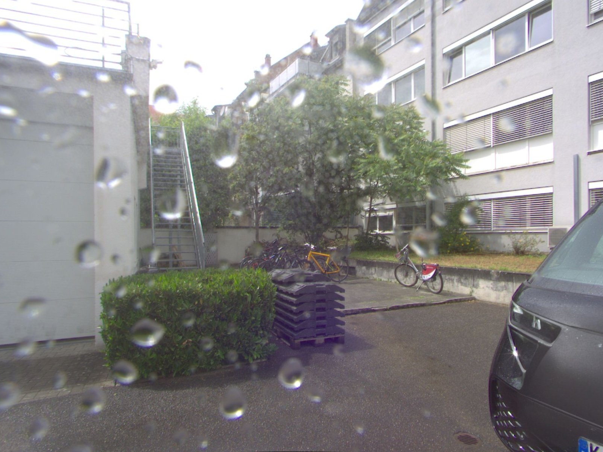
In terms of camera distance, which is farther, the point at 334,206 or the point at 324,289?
the point at 334,206

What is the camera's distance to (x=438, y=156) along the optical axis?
513 inches

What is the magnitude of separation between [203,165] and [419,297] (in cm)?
1191

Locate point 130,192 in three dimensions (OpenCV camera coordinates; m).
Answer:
(-2.63, -0.49, 5.65)

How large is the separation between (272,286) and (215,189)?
1313cm

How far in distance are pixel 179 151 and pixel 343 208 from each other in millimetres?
6410

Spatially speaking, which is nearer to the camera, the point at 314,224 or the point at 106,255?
the point at 106,255

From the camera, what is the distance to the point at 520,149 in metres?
13.3

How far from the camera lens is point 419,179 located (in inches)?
482

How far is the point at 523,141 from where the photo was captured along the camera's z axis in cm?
1319

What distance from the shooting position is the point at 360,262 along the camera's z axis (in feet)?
39.6

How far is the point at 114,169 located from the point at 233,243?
12250mm

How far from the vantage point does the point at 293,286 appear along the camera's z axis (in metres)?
5.29

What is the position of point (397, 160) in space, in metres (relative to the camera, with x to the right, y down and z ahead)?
(3.21, -2.11, 12.55)

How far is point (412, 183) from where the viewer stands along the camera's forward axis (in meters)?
12.3

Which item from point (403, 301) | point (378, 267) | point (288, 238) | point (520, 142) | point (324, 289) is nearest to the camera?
point (324, 289)

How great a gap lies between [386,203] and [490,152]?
18.5 ft

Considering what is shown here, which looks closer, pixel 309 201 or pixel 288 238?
pixel 309 201

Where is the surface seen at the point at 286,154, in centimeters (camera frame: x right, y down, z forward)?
(-58, -260, 1415)

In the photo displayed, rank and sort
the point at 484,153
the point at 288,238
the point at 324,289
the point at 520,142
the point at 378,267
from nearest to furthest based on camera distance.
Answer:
the point at 324,289, the point at 378,267, the point at 520,142, the point at 484,153, the point at 288,238

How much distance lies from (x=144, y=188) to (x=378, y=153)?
7.85 metres

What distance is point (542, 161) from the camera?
12.7 meters

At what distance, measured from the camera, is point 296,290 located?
5.05 m
